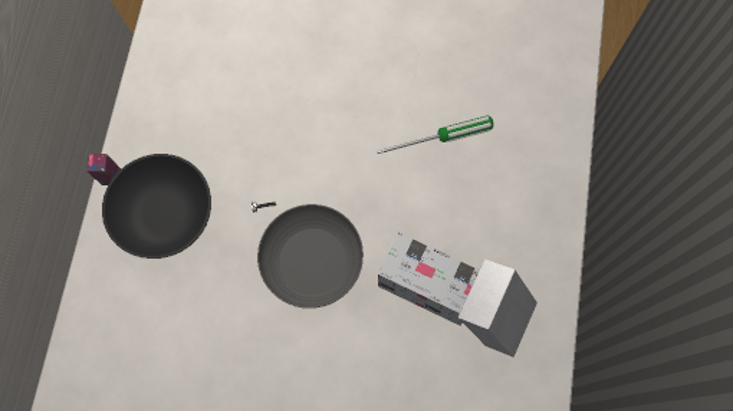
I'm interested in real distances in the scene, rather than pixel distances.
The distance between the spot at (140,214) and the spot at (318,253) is 21.0 centimetres.
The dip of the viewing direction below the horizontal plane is 74°.
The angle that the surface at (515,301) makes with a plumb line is 25°.
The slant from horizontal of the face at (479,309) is 25°.
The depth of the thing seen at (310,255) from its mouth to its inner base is 3.1 centimetres.
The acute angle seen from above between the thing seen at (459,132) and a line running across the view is 15°.
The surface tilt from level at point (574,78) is 0°.
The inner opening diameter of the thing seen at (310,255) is 11.2 centimetres.
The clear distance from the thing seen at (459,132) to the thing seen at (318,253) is 9.0 centimetres.
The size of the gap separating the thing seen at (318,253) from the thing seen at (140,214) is 6.2 centimetres.
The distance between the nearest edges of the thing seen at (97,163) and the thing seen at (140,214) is 0.5 centimetres.
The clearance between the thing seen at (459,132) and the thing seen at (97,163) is 30.0 centimetres.
